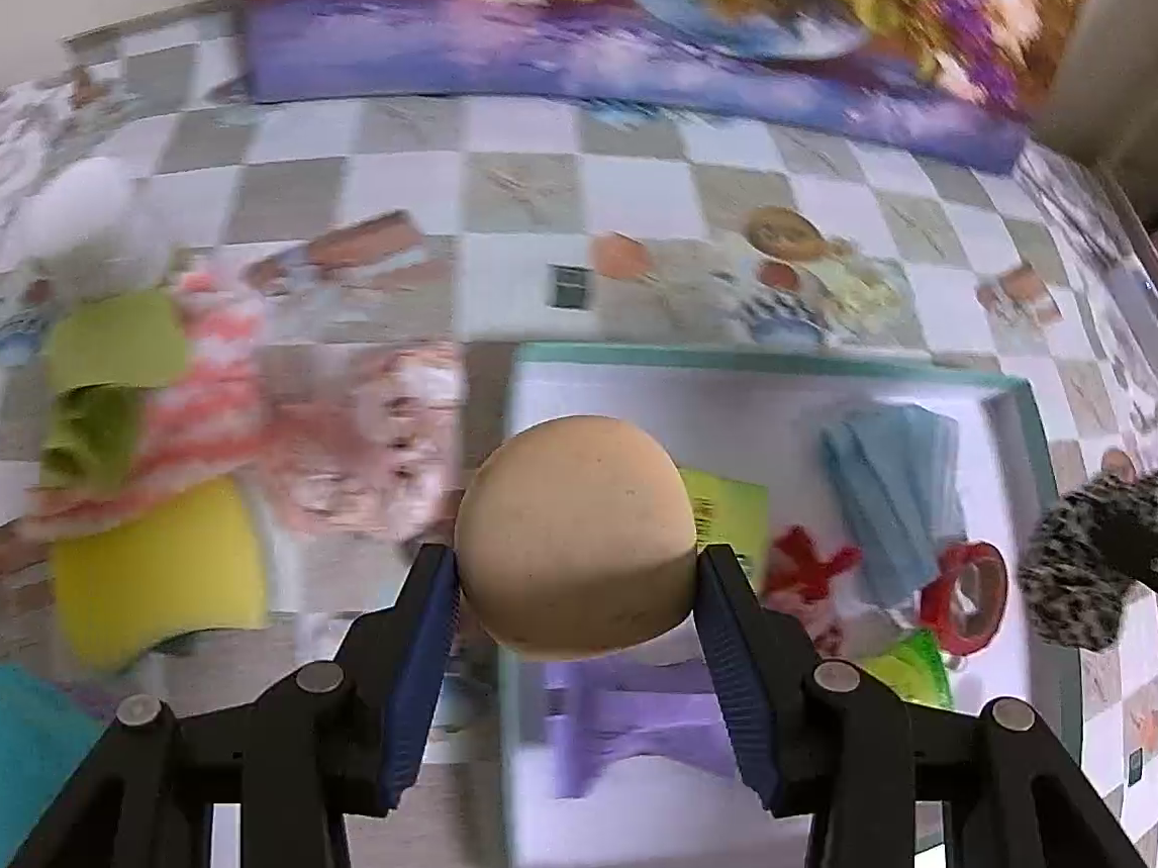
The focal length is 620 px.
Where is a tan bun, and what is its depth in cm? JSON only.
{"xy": [575, 531], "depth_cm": 11.1}
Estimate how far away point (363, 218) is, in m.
0.305
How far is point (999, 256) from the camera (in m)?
0.368
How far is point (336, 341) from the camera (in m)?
0.276
